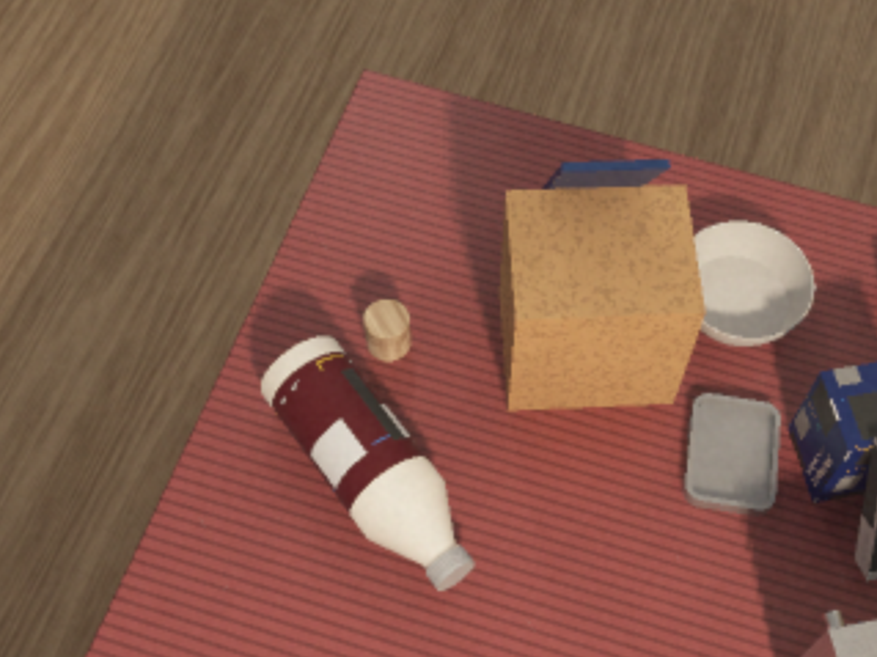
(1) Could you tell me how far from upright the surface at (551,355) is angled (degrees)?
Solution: 0°.
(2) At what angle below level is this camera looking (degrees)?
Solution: 61°.
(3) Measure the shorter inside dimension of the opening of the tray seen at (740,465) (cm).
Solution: 6 cm.
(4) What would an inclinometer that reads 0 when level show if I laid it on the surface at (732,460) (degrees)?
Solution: 0°.
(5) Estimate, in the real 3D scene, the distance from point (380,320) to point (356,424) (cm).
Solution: 10 cm.
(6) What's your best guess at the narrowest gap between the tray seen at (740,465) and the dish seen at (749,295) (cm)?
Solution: 4 cm.
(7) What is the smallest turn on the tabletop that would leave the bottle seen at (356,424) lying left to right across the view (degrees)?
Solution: 55°.
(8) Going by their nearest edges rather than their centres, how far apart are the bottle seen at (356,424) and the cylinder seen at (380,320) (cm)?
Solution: 2 cm.
